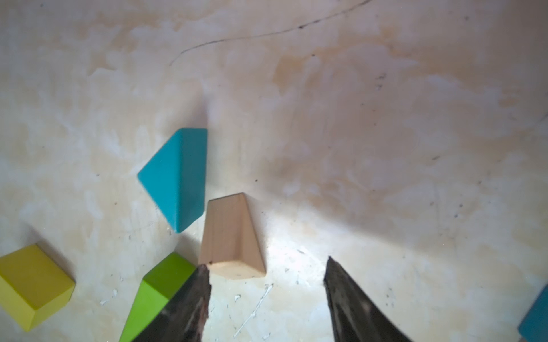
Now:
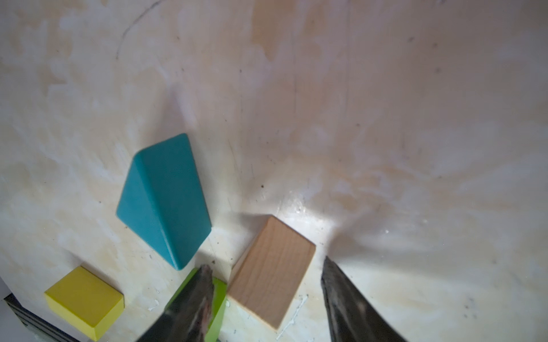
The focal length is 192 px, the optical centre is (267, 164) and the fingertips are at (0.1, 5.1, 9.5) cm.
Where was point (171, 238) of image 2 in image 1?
[180, 203]
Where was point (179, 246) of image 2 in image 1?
[183, 213]
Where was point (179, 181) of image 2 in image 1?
[196, 161]
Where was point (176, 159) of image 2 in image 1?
[198, 145]
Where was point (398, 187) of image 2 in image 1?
[349, 193]
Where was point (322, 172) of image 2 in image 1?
[301, 175]
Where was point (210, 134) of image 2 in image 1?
[226, 134]
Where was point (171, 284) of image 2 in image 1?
[141, 270]
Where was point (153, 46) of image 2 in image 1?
[202, 65]
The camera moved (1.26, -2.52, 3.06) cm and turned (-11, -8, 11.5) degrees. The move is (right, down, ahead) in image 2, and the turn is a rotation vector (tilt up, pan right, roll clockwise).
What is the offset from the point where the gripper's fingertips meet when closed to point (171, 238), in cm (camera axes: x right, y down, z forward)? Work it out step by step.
In image 1: (180, 203)
Lens distortion: small
With the camera's turn undone = (180, 203) rotated by (11, 8, -11.5) degrees = (217, 178)
Shift in y = 178 - 238 = -60 px
Pixels from centre = 178 - 164 = 14 px
Depth = (focal length × move down - pixels from centre × move ahead) / shift = (192 × (-2.52) - 14 × 3.06) / (-60) = (-483.84 - 42.84) / (-60) = -526.68 / (-60) = 8.8 cm
Right of the camera ≈ -4.4 cm
Down from the camera ≈ 3.2 cm
Offset = (right, down, depth) - fingertips = (-4.4, 3.2, 8.8) - (0.1, 5.1, 9.5) = (-4.5, -1.9, -0.7) cm
Between the fingers? no
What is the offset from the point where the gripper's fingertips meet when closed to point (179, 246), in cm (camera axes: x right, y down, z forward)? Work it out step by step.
In image 1: (183, 213)
Lens distortion: small
With the camera's turn undone = (183, 213) rotated by (11, 8, -11.5) degrees = (222, 186)
Shift in y = 186 - 246 = -60 px
Pixels from centre = 186 - 164 = 22 px
Depth = (focal length × move down - pixels from centre × move ahead) / shift = (192 × (-2.52) - 22 × 3.06) / (-60) = (-483.84 - 67.32) / (-60) = -551.16 / (-60) = 9.2 cm
Right of the camera ≈ -4.2 cm
Down from the camera ≈ 3.7 cm
Offset = (right, down, depth) - fingertips = (-4.2, 3.7, 9.2) - (0.1, 5.1, 9.5) = (-4.3, -1.4, -0.3) cm
Between the fingers? maybe
